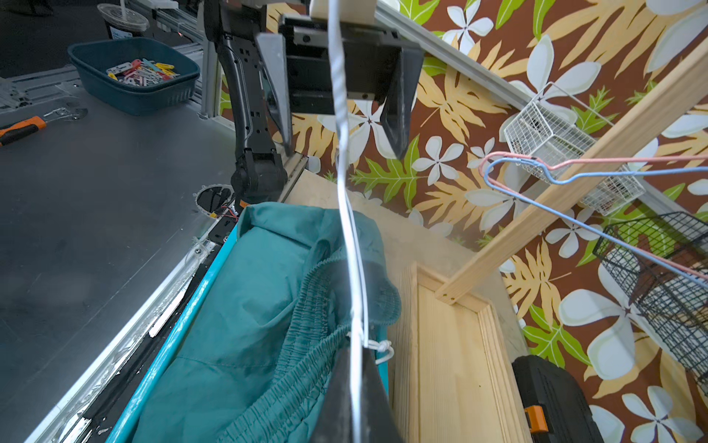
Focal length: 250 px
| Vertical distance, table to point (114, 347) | 0.000 metres. |
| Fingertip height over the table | 0.326 metres. |
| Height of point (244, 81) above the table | 0.224 metres. |
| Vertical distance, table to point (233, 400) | 0.121 metres. |
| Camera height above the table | 0.419 metres. |
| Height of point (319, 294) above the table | 0.152 metres. |
